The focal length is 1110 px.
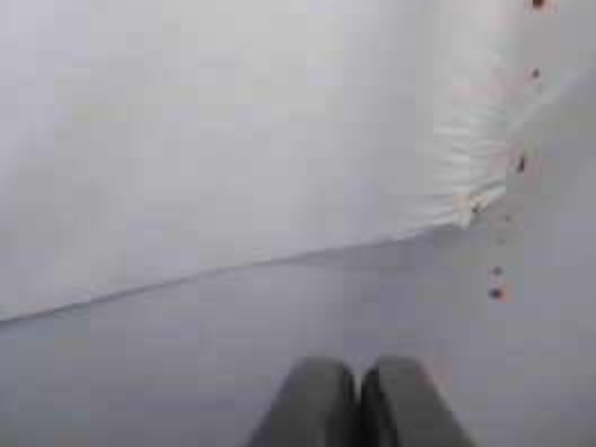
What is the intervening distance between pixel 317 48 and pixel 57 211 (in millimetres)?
260

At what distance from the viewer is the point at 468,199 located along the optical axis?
89.6cm

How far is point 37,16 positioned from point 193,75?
0.132 meters

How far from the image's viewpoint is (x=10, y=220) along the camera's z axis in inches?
37.39

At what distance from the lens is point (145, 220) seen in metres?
0.939

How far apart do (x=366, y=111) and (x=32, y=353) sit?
0.363m

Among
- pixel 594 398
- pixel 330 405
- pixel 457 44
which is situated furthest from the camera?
pixel 594 398

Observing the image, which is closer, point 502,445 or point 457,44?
point 457,44

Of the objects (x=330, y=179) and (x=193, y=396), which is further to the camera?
(x=193, y=396)

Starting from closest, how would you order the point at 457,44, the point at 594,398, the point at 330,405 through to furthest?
the point at 330,405 → the point at 457,44 → the point at 594,398

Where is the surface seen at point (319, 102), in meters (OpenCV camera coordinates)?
(0.017, -0.098, 0.894)

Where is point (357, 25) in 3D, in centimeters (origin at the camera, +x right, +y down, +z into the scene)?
(4.7, -15.6, 87.4)

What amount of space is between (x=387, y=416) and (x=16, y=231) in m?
0.886

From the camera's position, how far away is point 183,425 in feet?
3.256

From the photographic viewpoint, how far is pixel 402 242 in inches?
36.58

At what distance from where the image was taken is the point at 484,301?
938 millimetres

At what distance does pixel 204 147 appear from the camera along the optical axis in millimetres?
916

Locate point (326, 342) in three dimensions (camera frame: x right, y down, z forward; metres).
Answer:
(0.024, 0.102, 0.960)

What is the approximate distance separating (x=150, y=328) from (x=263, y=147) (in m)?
0.191

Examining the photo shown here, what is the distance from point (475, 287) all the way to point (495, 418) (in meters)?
0.121

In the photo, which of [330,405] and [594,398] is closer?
[330,405]

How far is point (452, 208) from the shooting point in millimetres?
903

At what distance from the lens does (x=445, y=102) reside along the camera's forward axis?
0.882 metres
